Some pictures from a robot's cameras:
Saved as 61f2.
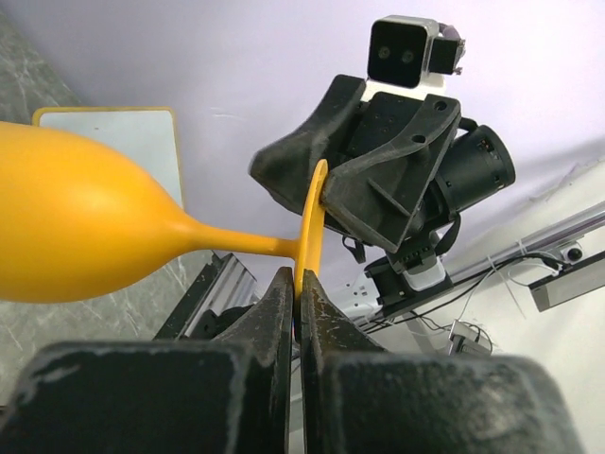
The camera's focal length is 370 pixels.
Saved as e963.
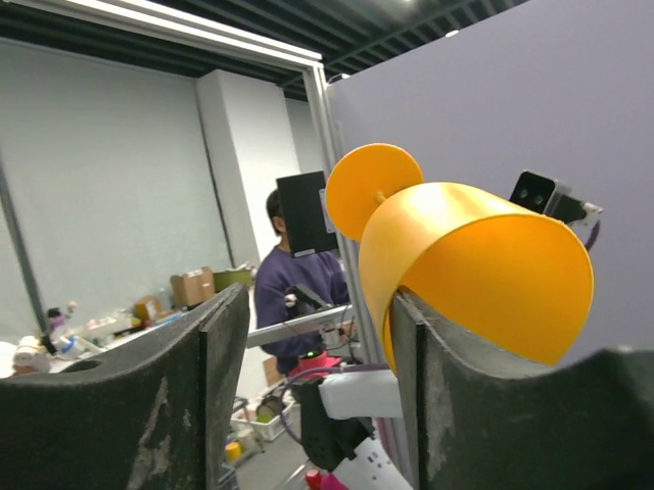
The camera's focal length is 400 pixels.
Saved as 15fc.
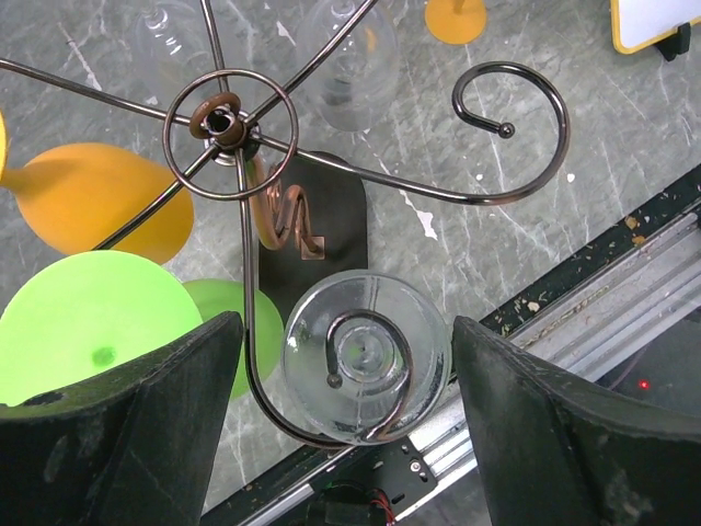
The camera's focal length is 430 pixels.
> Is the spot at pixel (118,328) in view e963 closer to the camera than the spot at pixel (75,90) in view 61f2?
no
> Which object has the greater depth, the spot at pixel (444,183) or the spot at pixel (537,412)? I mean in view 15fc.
spot at pixel (444,183)
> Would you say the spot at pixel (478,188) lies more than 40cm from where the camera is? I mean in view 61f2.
no
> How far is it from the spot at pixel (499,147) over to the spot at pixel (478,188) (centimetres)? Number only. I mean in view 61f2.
3.5
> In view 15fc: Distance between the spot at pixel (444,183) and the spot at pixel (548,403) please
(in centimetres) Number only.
43.8
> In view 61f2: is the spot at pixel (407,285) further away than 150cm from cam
no
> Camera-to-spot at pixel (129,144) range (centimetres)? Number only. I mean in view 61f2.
58.3
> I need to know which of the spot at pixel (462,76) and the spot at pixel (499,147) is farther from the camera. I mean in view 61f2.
spot at pixel (462,76)
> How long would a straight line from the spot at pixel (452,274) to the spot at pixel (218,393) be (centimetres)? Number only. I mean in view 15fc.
39.3
